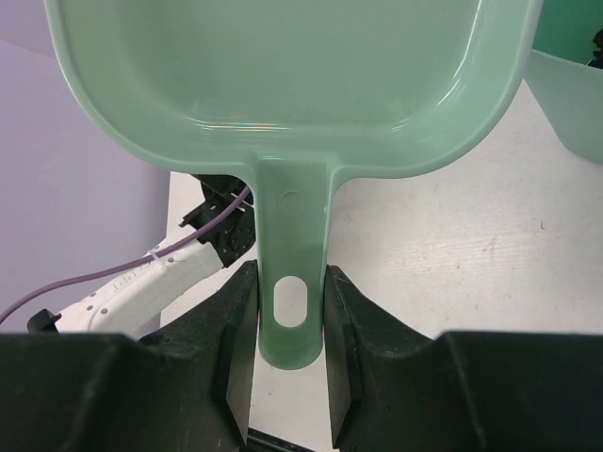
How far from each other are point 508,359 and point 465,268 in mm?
458

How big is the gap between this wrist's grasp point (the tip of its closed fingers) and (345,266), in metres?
0.421

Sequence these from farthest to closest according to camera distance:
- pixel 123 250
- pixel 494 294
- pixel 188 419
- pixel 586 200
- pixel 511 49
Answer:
pixel 123 250 > pixel 494 294 > pixel 586 200 > pixel 511 49 > pixel 188 419

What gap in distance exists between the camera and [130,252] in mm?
881

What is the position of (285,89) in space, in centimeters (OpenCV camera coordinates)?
(-0.5, -5.0, 13.8)

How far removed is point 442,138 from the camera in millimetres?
127

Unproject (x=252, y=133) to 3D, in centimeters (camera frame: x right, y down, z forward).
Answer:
(-1.8, -3.4, 14.0)

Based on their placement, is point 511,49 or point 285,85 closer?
point 511,49

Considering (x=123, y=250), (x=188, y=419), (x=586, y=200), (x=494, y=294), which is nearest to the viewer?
(x=188, y=419)

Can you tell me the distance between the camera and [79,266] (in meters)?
0.792

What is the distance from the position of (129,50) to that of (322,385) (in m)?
0.535

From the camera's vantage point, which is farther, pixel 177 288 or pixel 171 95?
pixel 177 288

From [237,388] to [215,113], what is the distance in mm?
98

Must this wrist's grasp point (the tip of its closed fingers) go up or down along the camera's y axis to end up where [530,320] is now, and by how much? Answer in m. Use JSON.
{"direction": "down", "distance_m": 0.086}

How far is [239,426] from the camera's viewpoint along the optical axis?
3.52 inches

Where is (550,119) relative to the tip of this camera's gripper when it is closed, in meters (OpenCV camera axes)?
(0.231, -0.115, 0.183)

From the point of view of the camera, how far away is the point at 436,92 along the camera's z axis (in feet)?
0.453

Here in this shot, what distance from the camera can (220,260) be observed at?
45.4cm

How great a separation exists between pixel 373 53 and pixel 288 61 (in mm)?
31

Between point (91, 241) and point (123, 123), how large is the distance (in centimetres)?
80.7

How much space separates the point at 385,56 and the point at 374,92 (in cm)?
1.3

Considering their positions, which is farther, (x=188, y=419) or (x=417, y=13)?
(x=417, y=13)

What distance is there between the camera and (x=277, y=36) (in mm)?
131

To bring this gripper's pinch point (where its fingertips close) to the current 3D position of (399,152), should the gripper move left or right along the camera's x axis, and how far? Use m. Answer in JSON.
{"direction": "right", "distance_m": 0.038}

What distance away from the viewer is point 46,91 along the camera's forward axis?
770 mm

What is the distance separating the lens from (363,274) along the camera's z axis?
539mm

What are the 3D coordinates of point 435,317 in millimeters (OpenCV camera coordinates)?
(171, 117, 465)
